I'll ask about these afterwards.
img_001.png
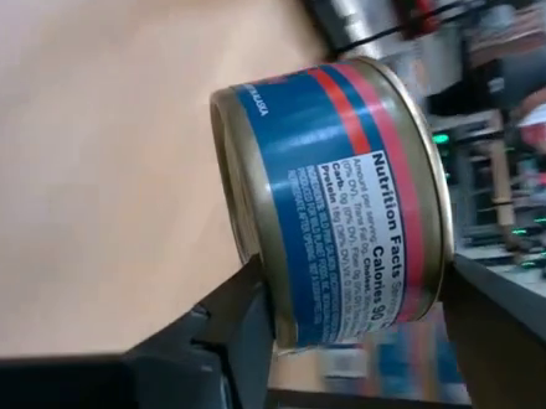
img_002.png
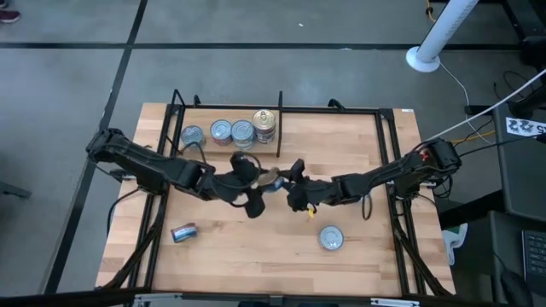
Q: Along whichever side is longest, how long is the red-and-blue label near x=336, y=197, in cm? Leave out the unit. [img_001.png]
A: 6.7
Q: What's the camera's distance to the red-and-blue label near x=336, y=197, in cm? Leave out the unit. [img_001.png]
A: 8.8
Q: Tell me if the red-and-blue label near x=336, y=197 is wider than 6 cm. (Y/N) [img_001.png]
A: N
